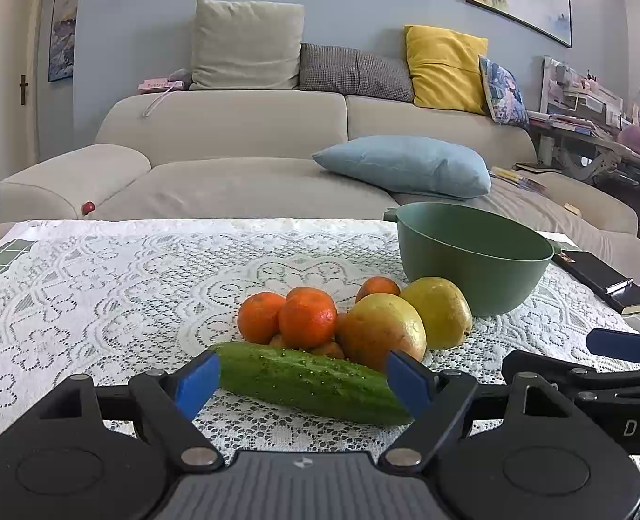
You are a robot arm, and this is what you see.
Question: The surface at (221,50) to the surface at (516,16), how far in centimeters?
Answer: 154.2 centimetres

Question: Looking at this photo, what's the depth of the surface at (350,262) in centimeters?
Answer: 46.2 centimetres

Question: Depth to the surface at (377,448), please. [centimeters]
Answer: 20.1 centimetres

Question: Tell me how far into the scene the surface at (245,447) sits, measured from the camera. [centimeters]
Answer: 19.7 centimetres

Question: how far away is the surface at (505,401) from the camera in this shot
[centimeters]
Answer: 8.4 centimetres

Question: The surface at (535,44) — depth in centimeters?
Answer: 139.7 centimetres

